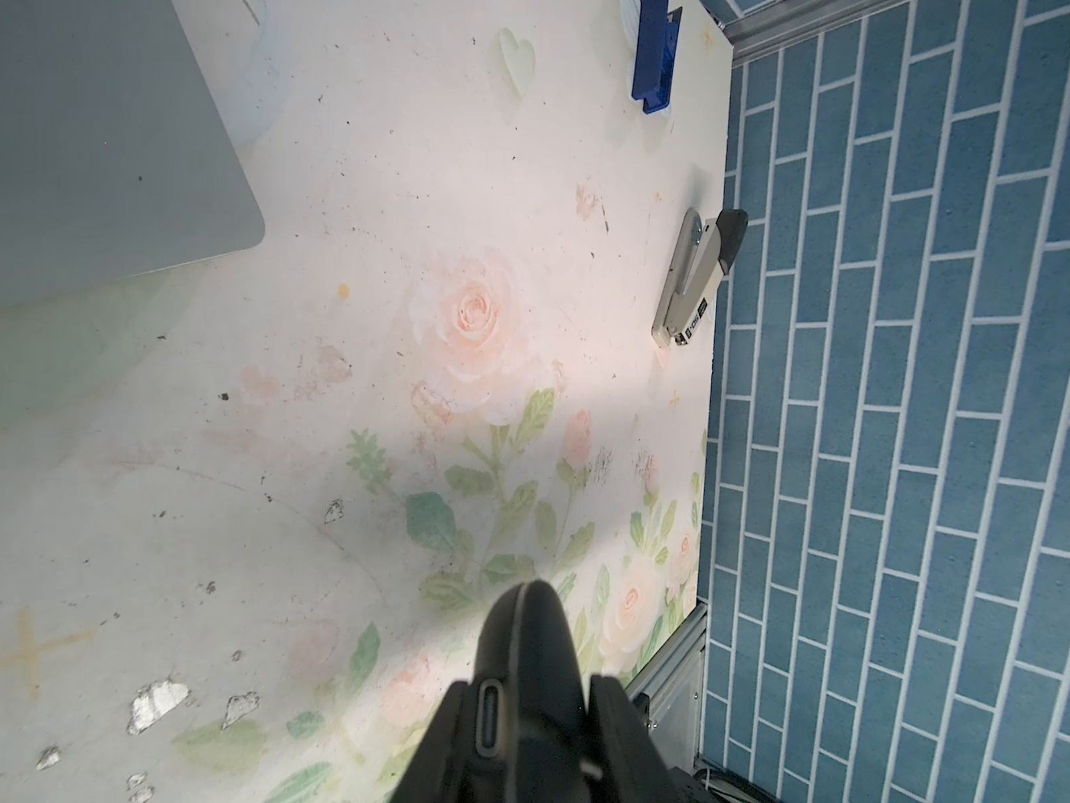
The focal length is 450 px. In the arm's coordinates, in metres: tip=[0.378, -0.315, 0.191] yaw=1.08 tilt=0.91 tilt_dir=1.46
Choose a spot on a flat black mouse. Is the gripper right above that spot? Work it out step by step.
Flat black mouse: pixel (525, 626)
Where the gripper would land: (242, 506)
Gap right in the picture ≈ -0.004 m
Gap up in the picture ≈ 0.014 m, after correcting for the viewing angle (in raw pixels, the point is below the landing spot)
Picture right, in the arm's axes = (cos(yaw), sin(yaw)) = (cos(1.08), sin(1.08)) = (0.471, 0.882)
Picture up, in the arm's axes = (-sin(yaw), cos(yaw)) = (-0.882, 0.471)
Move = gap right × picture right + gap up × picture up = -0.004 × (0.471, 0.882) + 0.014 × (-0.882, 0.471) = (-0.014, 0.003) m
Goal = tip + move = (0.378, -0.315) + (-0.014, 0.003) = (0.364, -0.312) m
Distance to move = √((-0.014)² + 0.003²) = 0.014 m
Lined up (within 0.02 m)? 0.014 < 0.02, so yes
